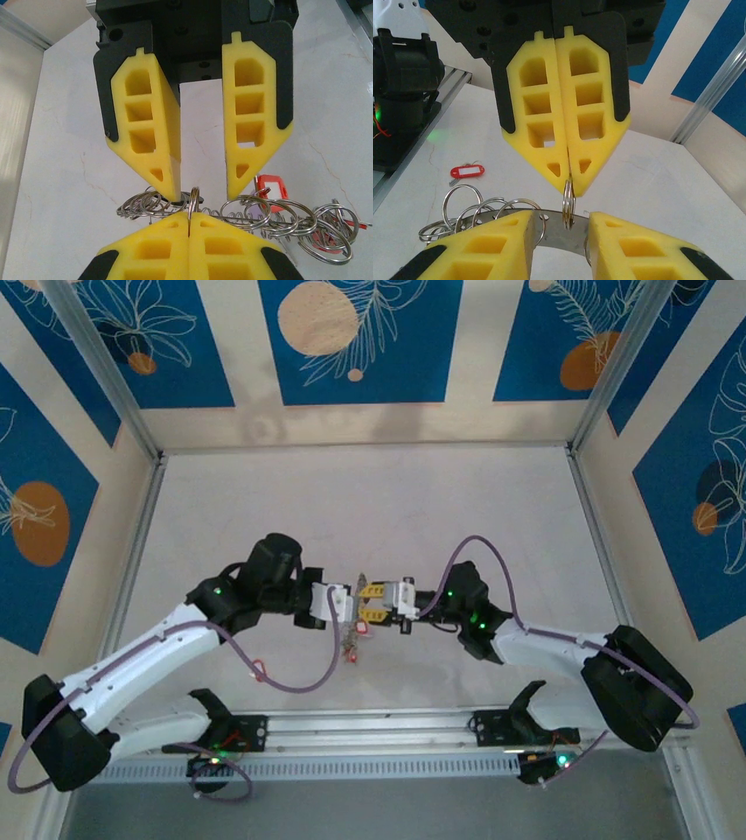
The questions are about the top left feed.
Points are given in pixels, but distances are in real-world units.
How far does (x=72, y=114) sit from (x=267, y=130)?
532mm

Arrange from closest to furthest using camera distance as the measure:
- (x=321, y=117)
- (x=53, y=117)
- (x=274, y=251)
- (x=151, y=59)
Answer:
(x=274, y=251)
(x=151, y=59)
(x=321, y=117)
(x=53, y=117)

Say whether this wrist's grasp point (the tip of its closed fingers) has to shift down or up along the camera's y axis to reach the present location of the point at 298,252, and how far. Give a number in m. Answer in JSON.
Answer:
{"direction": "down", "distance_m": 0.083}

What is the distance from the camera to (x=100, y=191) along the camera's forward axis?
1.330 feet

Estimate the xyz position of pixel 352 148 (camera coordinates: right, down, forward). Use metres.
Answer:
(0.175, 0.009, 0.240)

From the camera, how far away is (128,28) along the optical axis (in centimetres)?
9.6

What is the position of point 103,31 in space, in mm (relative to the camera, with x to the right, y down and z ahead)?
(-42, -54, 115)

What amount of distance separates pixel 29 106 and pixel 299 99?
703 mm

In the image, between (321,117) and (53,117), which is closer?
(321,117)

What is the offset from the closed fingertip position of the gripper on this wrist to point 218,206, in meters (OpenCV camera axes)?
(0.039, 0.051, 0.199)

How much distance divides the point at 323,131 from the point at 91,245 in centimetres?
38.3

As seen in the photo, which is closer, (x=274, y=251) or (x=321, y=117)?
(x=274, y=251)

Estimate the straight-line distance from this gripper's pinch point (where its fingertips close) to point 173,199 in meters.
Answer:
0.013

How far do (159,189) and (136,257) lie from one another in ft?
0.122

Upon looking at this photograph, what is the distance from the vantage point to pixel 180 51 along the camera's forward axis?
0.398ft

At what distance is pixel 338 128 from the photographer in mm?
252

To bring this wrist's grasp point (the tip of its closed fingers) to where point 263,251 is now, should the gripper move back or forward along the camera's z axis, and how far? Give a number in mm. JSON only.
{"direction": "back", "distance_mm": 32}

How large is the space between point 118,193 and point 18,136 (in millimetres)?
420

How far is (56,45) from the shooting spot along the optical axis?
68.4cm

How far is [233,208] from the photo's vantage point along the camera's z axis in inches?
11.07

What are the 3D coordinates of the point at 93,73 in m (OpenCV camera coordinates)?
(-0.216, -0.153, 0.532)

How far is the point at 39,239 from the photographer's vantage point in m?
0.448

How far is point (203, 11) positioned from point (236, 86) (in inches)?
1.35

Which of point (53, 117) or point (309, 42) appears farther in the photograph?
point (53, 117)

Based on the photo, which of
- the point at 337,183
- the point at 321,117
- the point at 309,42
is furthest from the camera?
the point at 309,42

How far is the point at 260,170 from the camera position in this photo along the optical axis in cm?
27.7

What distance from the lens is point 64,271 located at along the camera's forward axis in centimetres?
38.8
